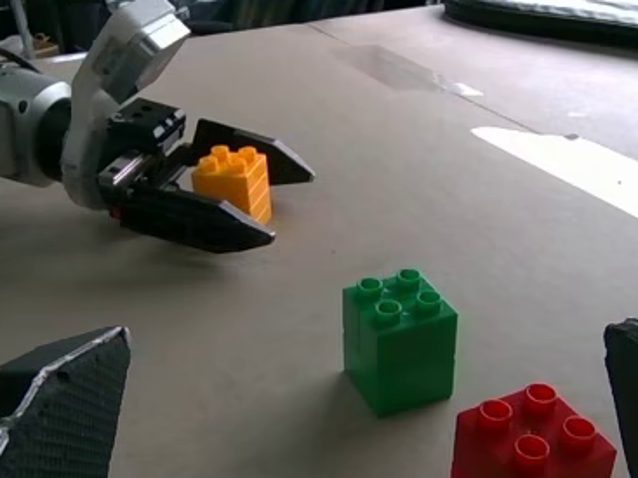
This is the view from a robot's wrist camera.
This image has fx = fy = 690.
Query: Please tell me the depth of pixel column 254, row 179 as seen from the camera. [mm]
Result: Pixel column 254, row 179 sits about 345 mm away.
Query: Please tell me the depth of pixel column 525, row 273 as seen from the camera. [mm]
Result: Pixel column 525, row 273 sits about 320 mm away.
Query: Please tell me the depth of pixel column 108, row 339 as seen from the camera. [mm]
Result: Pixel column 108, row 339 sits about 97 mm away.
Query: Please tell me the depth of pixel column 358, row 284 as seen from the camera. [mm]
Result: Pixel column 358, row 284 sits about 246 mm away.
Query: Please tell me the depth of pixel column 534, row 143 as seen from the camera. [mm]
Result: Pixel column 534, row 143 sits about 460 mm away.
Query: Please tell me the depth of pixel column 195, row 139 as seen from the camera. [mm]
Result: Pixel column 195, row 139 sits about 386 mm away.
